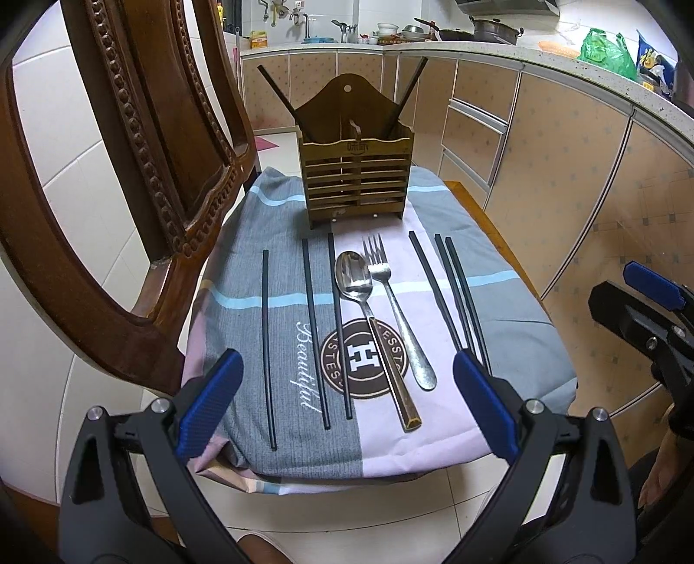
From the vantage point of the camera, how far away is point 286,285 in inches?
11.70

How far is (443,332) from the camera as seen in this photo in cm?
24.7

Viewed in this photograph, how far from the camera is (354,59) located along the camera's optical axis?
159.6 cm

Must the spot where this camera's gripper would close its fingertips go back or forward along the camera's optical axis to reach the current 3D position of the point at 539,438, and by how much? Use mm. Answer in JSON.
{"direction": "back", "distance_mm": 82}

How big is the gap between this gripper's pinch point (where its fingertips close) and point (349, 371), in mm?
108

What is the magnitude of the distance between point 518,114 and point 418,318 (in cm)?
75.5

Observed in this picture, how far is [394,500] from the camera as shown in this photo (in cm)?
41.1

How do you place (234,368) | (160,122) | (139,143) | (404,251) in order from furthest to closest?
1. (404,251)
2. (160,122)
3. (139,143)
4. (234,368)

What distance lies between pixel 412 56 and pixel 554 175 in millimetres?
1225

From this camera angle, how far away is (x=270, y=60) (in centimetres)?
150.9

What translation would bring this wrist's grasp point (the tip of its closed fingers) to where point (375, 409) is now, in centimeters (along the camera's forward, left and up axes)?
(6.9, -2.3, -7.6)

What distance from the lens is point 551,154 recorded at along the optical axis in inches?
19.45

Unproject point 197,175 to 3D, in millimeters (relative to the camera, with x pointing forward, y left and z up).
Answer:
(232, 157, 104)

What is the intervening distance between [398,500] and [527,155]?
94.5cm

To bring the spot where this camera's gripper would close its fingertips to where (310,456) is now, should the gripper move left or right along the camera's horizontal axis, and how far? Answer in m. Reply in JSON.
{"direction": "left", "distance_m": 0.029}

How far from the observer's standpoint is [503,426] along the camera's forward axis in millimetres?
62

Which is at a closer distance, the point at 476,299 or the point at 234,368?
the point at 234,368

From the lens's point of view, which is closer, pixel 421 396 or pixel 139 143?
pixel 139 143

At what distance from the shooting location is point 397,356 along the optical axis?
9.19 inches

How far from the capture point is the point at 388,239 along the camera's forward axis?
1.149ft

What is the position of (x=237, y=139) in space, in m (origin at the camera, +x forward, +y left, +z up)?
(0.364, 0.179, 0.221)

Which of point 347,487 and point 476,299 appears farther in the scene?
point 476,299

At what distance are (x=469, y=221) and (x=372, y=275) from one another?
0.186 meters

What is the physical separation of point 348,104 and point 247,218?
21.7 centimetres

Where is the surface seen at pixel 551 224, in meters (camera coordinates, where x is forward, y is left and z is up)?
(0.557, -0.549, 0.139)

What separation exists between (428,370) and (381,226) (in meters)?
0.215

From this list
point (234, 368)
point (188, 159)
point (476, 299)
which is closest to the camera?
point (234, 368)
